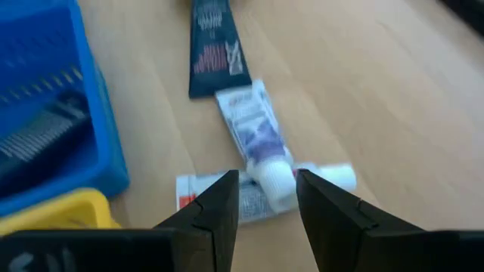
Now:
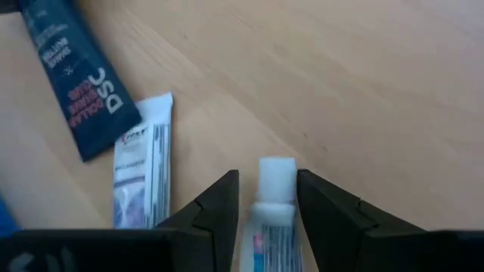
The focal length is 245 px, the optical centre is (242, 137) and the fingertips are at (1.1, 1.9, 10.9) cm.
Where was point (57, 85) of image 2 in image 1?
[196, 39]
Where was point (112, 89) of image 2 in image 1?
[239, 60]
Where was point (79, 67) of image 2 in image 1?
[220, 38]
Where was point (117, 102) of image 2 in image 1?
[239, 70]
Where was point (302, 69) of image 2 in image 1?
[364, 102]
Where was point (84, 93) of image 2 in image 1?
[215, 52]
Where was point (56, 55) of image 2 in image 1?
[209, 23]
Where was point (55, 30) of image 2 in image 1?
[215, 9]
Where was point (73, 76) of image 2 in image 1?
[213, 41]
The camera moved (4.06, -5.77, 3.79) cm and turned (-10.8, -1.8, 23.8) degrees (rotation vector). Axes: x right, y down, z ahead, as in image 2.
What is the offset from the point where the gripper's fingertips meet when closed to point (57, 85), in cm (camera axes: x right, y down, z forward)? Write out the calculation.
Same point in image 1: (196, 39)
Lens distortion: small
Corrected for the turn = (196, 39) rotated by (10.8, 1.8, -23.8) degrees = (152, 12)
Parallax in x = 152 - 57 = 95 px
Pixels from centre = 152 - 242 = -90 px
Depth = (focal length * move right - pixels from centre * move ahead) / parallax = (245 * 4.06 - (-90) * 3.79) / 95 = (994.7 - (-341.1)) / 95 = 1335.8 / 95 = 14.1 cm
Right of the camera ~ -10.8 cm
Down from the camera ~ -3.1 cm
From the fingertips = (right, down, depth) - fingertips = (-10.8, -3.1, 14.1) - (1.1, 1.9, 10.9) = (-11.9, -5.0, 3.2) cm
Would the fingertips close on that exact spot? no
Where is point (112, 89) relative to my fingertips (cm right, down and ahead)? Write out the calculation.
Same point in image 1: (239, 60)
Lens distortion: small
Corrected for the turn = (239, 60) rotated by (10.8, 1.8, -23.8) degrees = (203, 14)
Parallax in x = 203 - 112 = 91 px
Pixels from centre = 203 - 242 = -39 px
Depth = (focal length * move right - pixels from centre * move ahead) / parallax = (245 * 4.06 - (-39) * 3.79) / 91 = (994.7 - (-147.81)) / 91 = 1142.51 / 91 = 12.6 cm
Right of the camera = (x - centre x) * depth / focal length = (112 - 242) * 12.6 / 245 = -6.7 cm
Down from the camera = (y - centre y) * depth / focal length = (89 - 137) * 12.6 / 245 = -2.5 cm
From the fingertips = (right, down, depth) - fingertips = (-6.7, -2.5, 12.6) - (1.1, 1.9, 10.9) = (-7.8, -4.4, 1.7) cm
Would the fingertips close on that exact spot? no
